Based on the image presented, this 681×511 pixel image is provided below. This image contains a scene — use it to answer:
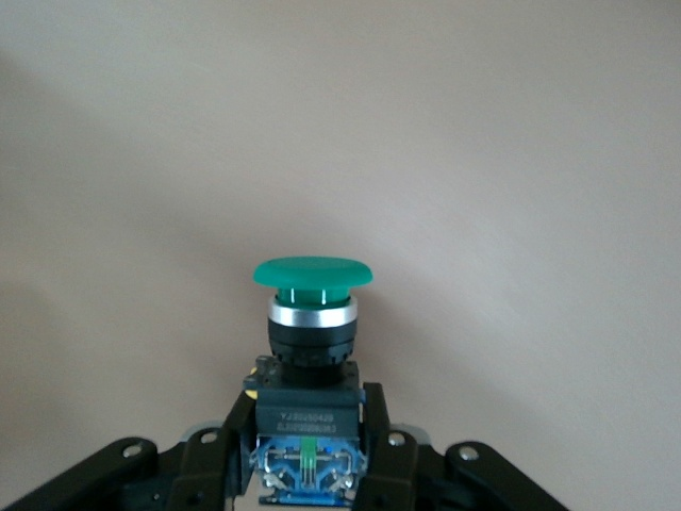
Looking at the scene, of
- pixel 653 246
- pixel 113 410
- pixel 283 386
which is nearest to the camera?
pixel 283 386

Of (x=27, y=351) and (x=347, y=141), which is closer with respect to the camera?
(x=347, y=141)

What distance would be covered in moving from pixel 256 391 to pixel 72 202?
9.78 inches

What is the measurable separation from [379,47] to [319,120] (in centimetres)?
6.2

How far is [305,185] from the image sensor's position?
0.277 metres

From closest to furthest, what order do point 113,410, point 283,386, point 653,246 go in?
point 283,386
point 653,246
point 113,410

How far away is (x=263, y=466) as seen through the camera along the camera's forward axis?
0.415 feet

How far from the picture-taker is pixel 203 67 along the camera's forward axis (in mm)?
283

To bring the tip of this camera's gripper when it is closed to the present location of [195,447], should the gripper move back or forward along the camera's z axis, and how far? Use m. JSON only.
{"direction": "back", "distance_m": 0.051}

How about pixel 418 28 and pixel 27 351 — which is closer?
pixel 418 28

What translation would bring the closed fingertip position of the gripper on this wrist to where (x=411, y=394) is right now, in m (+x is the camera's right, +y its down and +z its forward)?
(0.056, 0.031, 0.107)

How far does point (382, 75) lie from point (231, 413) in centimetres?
22.9

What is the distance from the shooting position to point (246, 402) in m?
0.139

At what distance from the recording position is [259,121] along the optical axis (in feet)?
0.919

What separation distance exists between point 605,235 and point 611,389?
0.097 m

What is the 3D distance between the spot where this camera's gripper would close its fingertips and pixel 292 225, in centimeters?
14.2

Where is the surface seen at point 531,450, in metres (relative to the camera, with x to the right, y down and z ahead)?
(0.121, 0.125, 0.263)

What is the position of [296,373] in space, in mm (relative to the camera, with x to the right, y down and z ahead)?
(-15, 37, 132)

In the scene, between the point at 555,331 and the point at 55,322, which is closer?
the point at 555,331

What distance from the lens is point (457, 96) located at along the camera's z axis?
0.267m

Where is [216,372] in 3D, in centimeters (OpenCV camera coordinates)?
(-8.8, 8.0, 28.4)

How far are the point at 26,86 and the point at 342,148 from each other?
0.776 ft

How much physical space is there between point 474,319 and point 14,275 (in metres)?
0.329

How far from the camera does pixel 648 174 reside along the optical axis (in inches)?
10.02

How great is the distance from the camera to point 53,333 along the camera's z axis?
0.974 ft

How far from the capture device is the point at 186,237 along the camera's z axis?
286mm

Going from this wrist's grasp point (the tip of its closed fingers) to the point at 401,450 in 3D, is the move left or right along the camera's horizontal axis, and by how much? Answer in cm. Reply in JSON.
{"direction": "right", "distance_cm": 2.7}
